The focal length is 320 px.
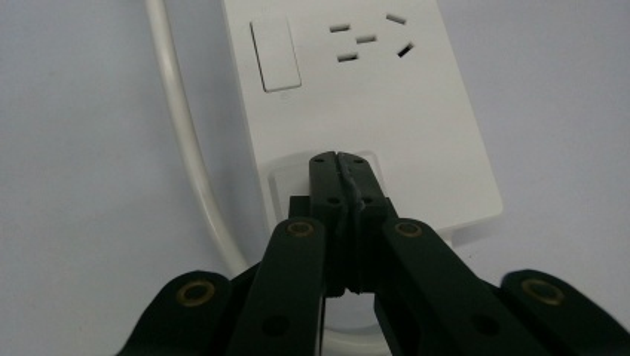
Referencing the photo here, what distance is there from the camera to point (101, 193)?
0.418 ft

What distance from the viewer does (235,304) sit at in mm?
60

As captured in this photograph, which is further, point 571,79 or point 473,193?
point 571,79

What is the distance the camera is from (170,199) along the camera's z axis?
0.424 ft

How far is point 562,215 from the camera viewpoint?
0.467 feet

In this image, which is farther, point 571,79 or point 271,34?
point 571,79

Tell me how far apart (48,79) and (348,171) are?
0.14 m

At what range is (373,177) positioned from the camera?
0.286 feet

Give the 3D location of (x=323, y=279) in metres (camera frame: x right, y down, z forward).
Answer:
(0.002, 0.020, 0.064)

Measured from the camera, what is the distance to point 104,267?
4.82 inches

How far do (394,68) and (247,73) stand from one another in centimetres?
5.5

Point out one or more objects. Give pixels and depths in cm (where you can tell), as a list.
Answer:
- white cord [186, 149]
- socket [369, 39]: 12.4 cm
- rocker switch [277, 54]: 11.8 cm

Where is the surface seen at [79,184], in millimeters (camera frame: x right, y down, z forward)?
(-94, 3, 127)

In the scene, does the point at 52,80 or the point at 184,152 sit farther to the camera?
the point at 52,80

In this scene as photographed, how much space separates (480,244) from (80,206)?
0.16 m

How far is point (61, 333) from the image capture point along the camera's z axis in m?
0.12

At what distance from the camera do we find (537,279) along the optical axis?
0.06 metres

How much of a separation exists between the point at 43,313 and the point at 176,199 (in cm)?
6.1
